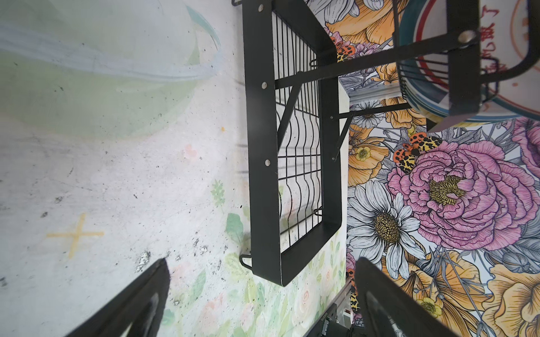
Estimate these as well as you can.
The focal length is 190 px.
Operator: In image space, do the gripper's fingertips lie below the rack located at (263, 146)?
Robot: Yep.
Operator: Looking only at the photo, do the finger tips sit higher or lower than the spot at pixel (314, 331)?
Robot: Higher.
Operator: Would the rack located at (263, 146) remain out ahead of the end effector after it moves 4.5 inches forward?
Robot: Yep.
